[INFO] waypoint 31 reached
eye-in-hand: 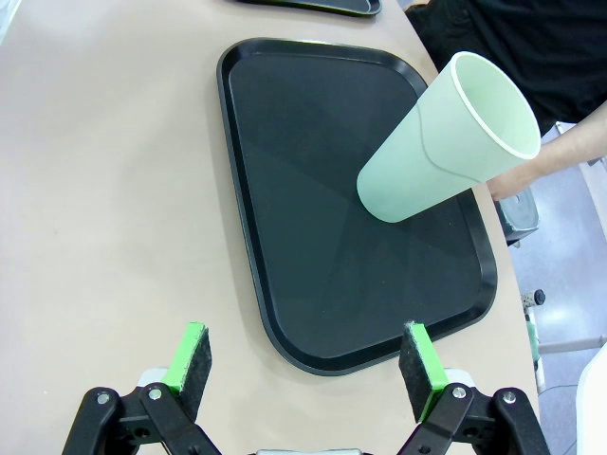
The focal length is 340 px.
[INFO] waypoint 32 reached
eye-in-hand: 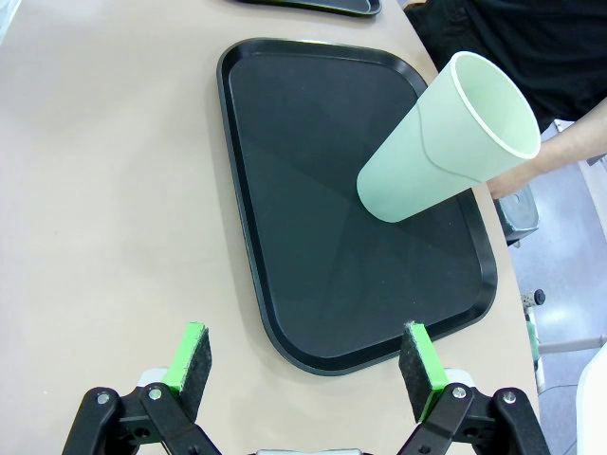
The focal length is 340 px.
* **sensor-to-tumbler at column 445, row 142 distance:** 21 cm
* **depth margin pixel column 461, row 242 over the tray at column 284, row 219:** 6 cm
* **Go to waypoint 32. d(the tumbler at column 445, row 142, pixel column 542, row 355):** 185 cm
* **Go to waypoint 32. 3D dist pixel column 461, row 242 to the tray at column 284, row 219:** 20 cm
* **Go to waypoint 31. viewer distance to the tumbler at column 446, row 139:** 20 cm
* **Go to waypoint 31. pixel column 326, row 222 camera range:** 31 cm
